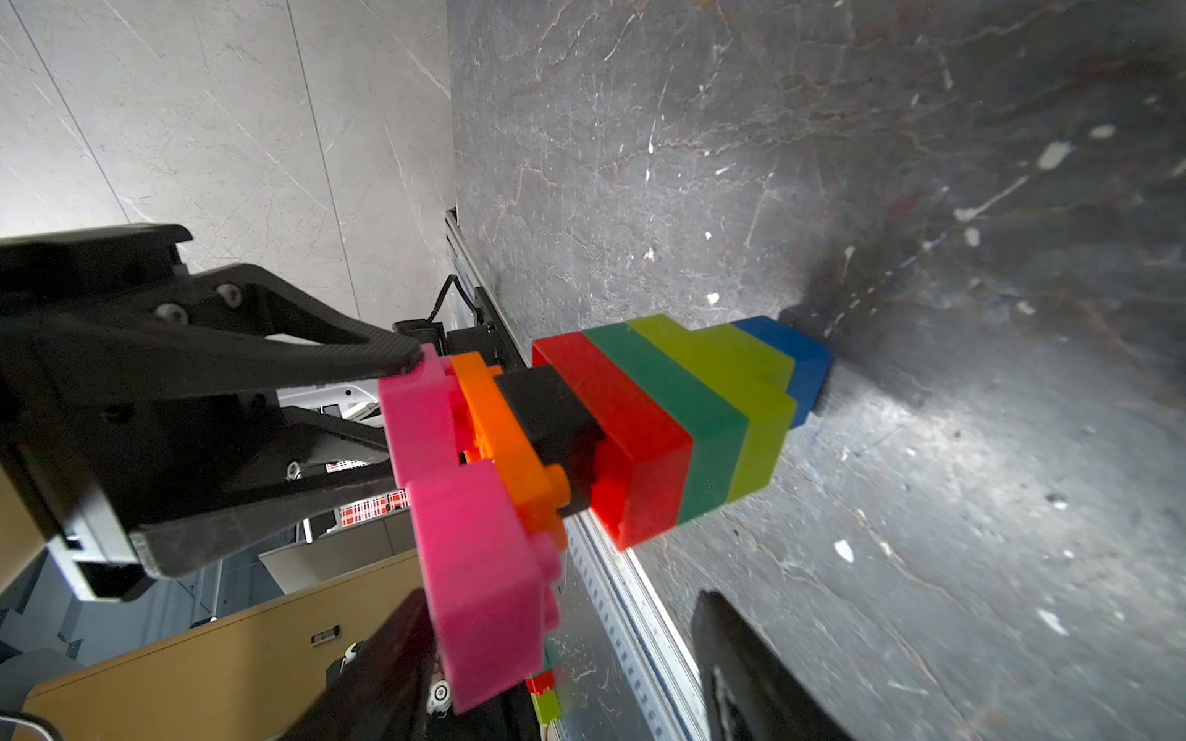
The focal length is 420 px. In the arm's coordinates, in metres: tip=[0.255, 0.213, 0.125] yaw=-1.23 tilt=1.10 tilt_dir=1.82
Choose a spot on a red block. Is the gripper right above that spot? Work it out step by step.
Red block: pixel (644, 451)
Going straight down, the gripper lands at: (574, 609)
Error right in the image ≈ -0.020 m (measured in the arm's xy plane; from this camera angle, the point appears right of the landing spot)
Error up in the image ≈ 0.020 m
Image right, in the arm's axes = (cos(yaw), sin(yaw)) = (cos(-1.23), sin(-1.23)) = (0.334, -0.942)
Image up, in the arm's axes = (-sin(yaw), cos(yaw)) = (0.942, 0.334)
Move = error right × image right + error up × image up = -0.020 × (0.334, -0.942) + 0.020 × (0.942, 0.334) = (0.012, 0.026) m
New position = tip + move = (0.255, 0.213) + (0.012, 0.026) = (0.267, 0.239) m
Length of the move = √(0.012² + 0.026²) = 0.029 m
Lined up (within 0.02 m)? 0.029 ≥ 0.02, so no
